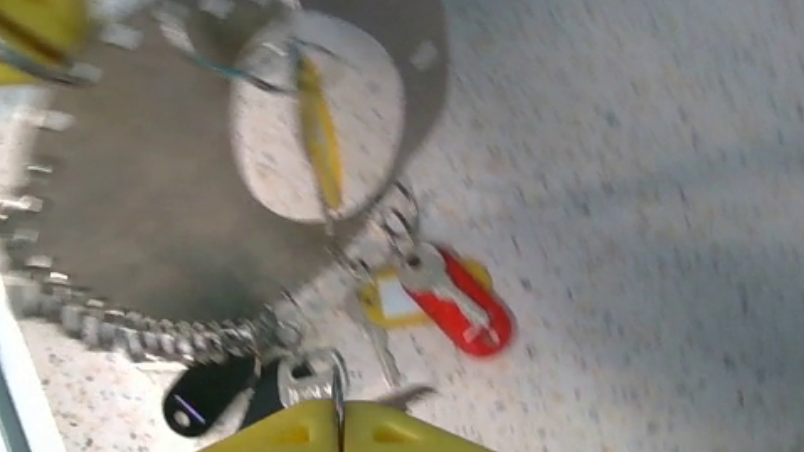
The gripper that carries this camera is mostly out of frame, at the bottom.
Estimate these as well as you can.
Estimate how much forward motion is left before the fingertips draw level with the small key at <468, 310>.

roughly 127 millimetres

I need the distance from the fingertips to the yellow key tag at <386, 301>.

roughly 160 millimetres

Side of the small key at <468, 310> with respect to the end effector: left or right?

right

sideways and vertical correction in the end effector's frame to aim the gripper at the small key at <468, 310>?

47 millimetres right, 72 millimetres down

